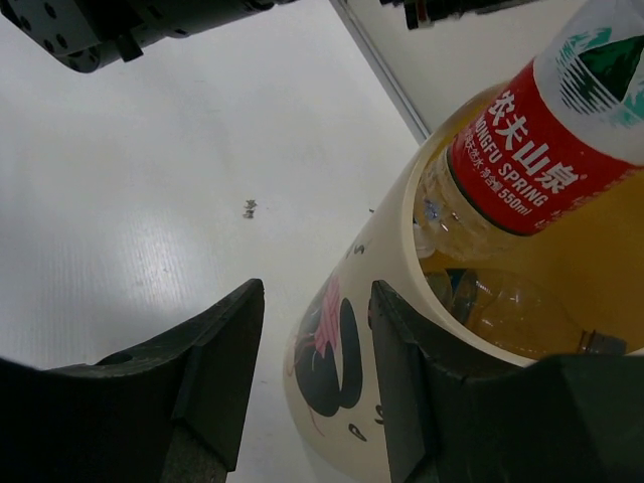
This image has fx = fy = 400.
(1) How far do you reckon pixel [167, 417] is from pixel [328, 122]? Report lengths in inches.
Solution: 23.4 in.
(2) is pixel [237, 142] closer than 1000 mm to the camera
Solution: Yes.
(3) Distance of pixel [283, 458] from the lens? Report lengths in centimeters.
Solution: 35.3 cm.
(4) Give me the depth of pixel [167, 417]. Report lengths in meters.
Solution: 0.065 m.
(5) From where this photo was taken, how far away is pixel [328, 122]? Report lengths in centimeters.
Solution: 61.8 cm.
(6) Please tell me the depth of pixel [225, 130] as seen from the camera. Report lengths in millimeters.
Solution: 543 mm.
